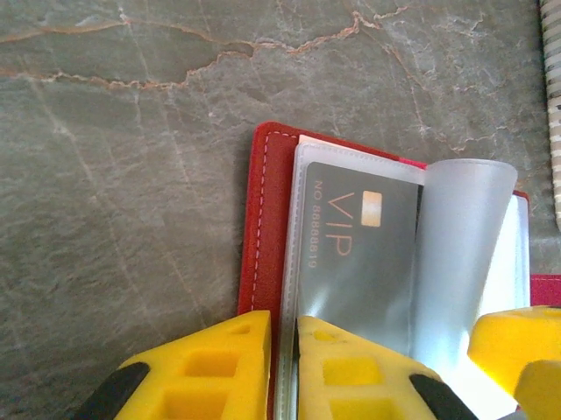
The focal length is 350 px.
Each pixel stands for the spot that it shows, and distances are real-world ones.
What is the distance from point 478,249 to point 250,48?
98 millimetres

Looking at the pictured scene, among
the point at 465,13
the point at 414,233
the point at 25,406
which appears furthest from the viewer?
the point at 465,13

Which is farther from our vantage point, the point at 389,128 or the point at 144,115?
the point at 389,128

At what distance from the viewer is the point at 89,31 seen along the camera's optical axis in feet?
0.269

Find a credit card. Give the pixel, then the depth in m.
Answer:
(351,254), 0.106 m

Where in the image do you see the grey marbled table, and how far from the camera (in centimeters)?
(131, 175), 8.4 centimeters

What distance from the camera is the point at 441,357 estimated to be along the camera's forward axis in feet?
0.387

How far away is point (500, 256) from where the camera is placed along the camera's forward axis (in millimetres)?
145

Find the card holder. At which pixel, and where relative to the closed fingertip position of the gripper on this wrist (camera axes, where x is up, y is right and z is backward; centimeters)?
(263, 227), offset (3.0, -0.5, -0.3)

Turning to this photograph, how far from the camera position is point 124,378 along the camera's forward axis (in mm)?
64

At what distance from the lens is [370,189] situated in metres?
0.111

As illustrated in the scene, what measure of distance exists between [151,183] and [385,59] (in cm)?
10.9

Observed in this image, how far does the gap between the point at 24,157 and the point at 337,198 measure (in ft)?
0.261

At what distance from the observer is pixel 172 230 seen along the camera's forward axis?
87mm

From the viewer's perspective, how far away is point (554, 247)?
0.208m

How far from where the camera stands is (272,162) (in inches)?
3.89

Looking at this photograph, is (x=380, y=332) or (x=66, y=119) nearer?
(x=66, y=119)

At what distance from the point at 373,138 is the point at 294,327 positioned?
77mm

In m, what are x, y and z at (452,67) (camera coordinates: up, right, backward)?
(0.071, 0.087, -0.168)

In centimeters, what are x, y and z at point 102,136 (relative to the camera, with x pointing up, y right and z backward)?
(1.8, -4.1, -8.1)
